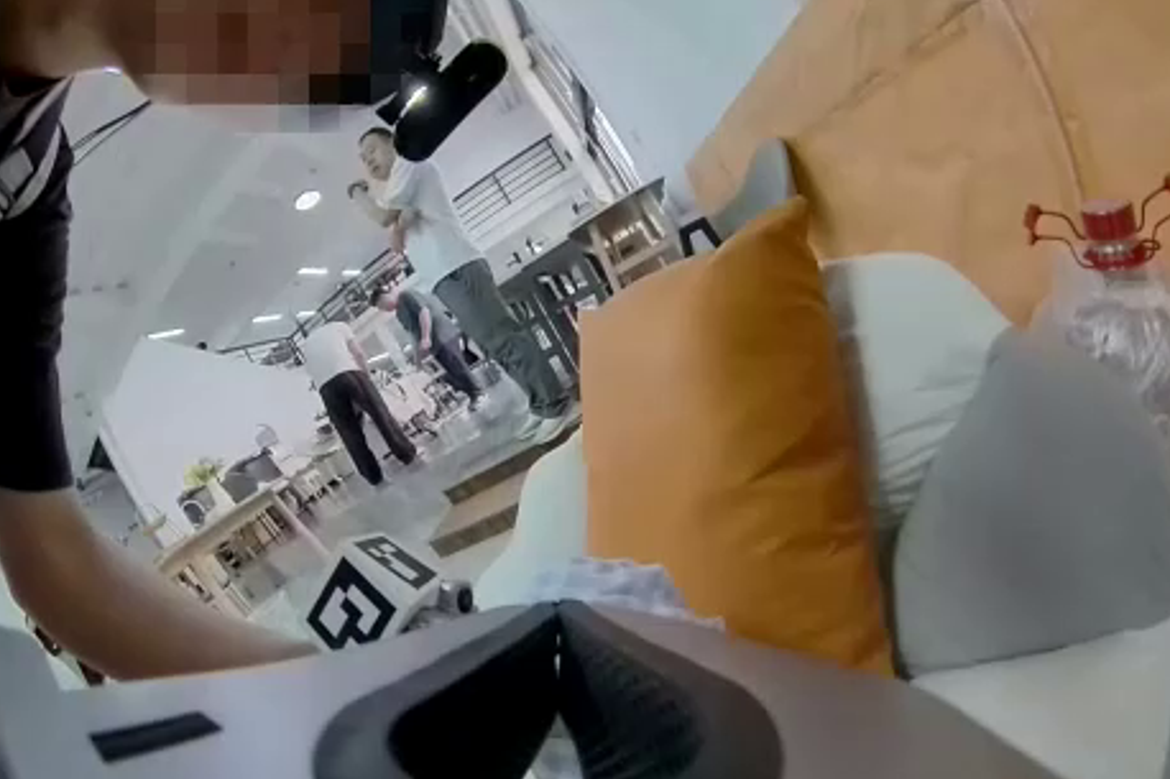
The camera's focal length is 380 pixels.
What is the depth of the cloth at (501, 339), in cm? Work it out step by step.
Real size ≈ 78.6 cm
Edges: (457, 272), (552, 414)
Apparent size = √((552 - 457)² + (414 - 272)²) = 171 px
Depth = focal length × real size / apparent size = 380 × 78.6 / 171 = 174.7 cm
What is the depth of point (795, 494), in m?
0.320
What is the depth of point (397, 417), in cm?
326.8
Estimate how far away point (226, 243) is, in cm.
468.1
